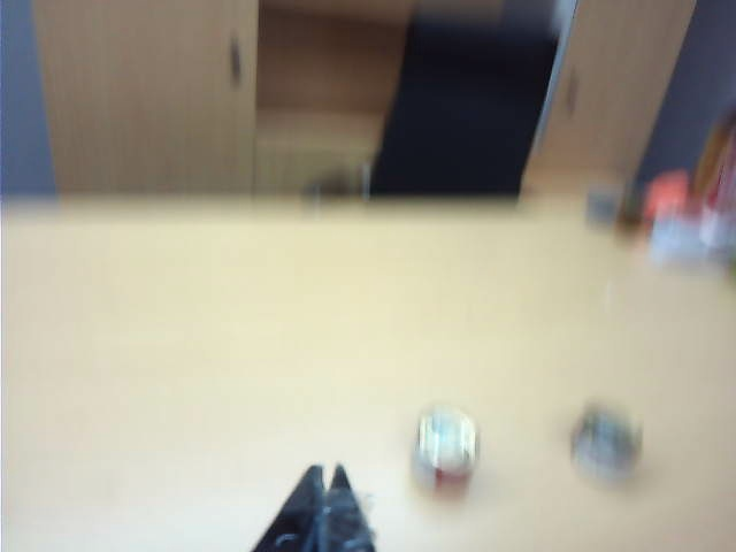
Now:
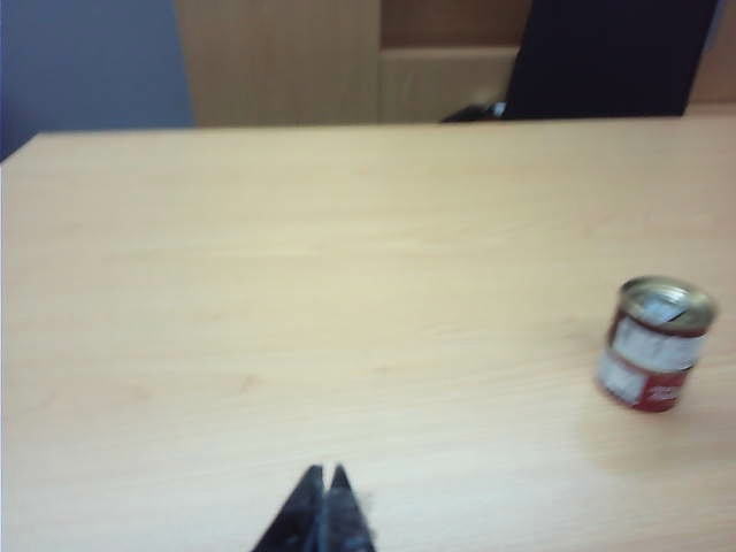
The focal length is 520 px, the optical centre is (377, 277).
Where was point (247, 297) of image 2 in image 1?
[109, 397]
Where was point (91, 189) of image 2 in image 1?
out of view
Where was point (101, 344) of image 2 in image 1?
out of view
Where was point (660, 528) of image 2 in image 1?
out of view
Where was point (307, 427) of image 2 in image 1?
[167, 533]
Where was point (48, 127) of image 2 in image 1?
out of view
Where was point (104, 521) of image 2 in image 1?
out of view
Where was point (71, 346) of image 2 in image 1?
out of view
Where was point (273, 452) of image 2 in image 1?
out of view
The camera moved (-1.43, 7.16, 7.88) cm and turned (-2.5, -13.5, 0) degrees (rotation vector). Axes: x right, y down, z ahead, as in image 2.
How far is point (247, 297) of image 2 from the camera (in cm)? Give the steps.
Same point in image 1: (109, 397)
Lens distortion: small
Corrected for the turn = (109, 397) rotated by (2.5, 13.5, 0) degrees = (251, 364)
Parallax in y = 364 − 297 = 67 px
Pixels from centre = 364 − 277 = 87 px
Depth = (focal length × move down − pixels from centre × move ahead) / parallax = (520 × 7.16 − 87 × 7.88) / 67 = (3723.2 − 685.56) / 67 = 3037.64 / 67 = 45.3 cm
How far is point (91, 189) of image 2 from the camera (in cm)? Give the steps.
Same point in image 1: out of view, so can't triangulate
Depth ≈ 66.1 cm
